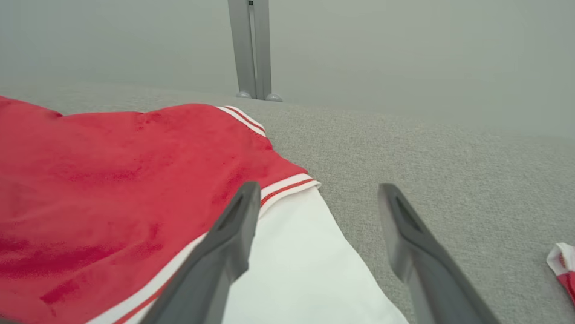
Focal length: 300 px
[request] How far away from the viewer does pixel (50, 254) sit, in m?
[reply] Depth: 0.165 metres.
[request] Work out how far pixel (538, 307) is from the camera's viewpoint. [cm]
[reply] Depth: 15.7 centimetres.
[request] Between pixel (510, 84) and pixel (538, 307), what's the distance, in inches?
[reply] It's about 21.8 inches.
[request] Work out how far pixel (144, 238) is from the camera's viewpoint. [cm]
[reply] 17.7 centimetres from the camera.
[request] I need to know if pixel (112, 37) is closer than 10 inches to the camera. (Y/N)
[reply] N
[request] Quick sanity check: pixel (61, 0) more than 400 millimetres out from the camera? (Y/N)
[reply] Y
